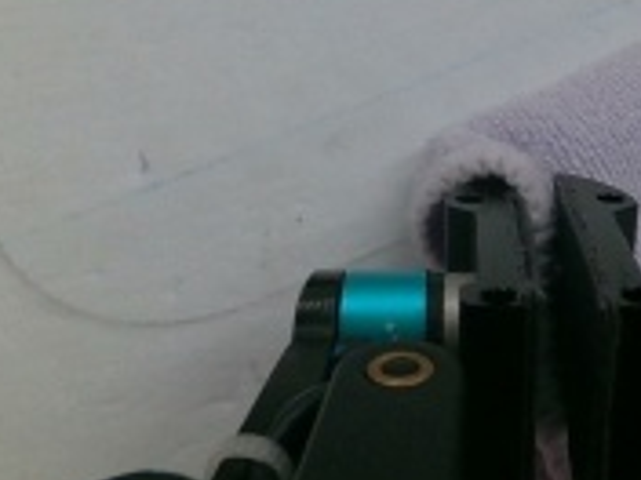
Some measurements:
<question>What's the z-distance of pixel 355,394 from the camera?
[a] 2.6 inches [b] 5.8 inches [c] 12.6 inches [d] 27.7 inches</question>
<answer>[a] 2.6 inches</answer>
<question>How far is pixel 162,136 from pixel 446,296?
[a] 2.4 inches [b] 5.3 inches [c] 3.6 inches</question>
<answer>[a] 2.4 inches</answer>
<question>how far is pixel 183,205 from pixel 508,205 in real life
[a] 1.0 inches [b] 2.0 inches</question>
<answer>[b] 2.0 inches</answer>
